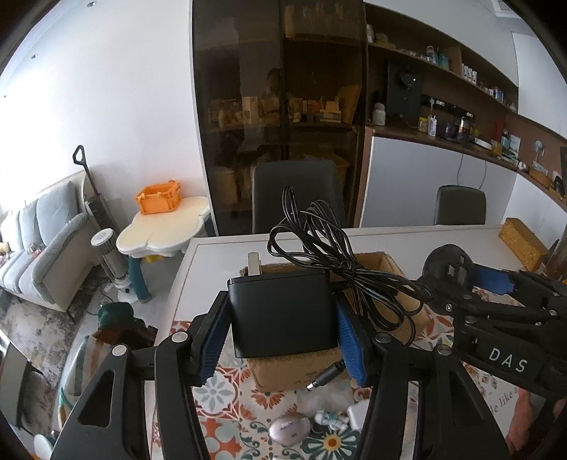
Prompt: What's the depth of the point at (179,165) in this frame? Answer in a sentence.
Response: In camera coordinates, the point at (179,165) has a depth of 1.349 m.

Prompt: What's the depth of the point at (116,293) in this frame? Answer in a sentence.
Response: In camera coordinates, the point at (116,293) has a depth of 1.325 m.

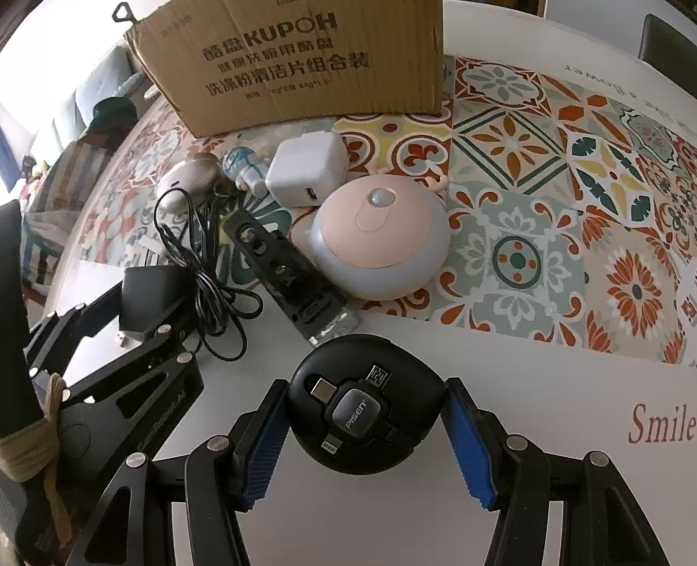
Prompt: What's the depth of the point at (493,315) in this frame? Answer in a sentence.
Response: In camera coordinates, the point at (493,315) has a depth of 0.141 m.

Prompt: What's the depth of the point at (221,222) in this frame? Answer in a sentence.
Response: In camera coordinates, the point at (221,222) has a depth of 0.202 m.

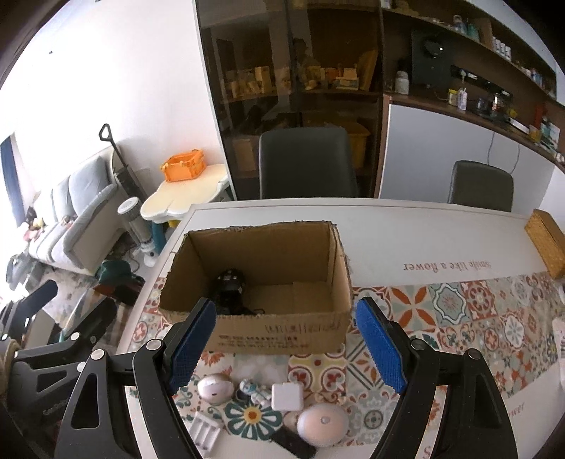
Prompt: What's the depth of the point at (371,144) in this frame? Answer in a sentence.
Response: In camera coordinates, the point at (371,144) has a depth of 1.052 m.

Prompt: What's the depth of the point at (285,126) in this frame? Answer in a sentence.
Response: In camera coordinates, the point at (285,126) has a depth of 1.060 m.

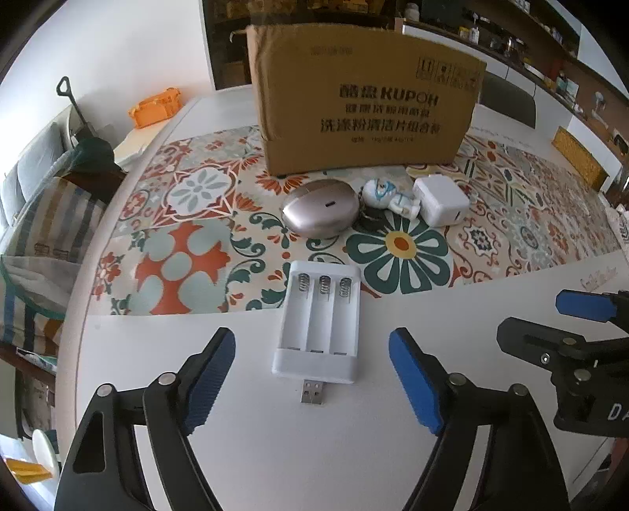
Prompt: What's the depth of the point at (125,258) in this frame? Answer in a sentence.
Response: In camera coordinates, the point at (125,258) has a depth of 0.181 m.

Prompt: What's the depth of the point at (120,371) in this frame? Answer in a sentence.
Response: In camera coordinates, the point at (120,371) has a depth of 0.126 m.

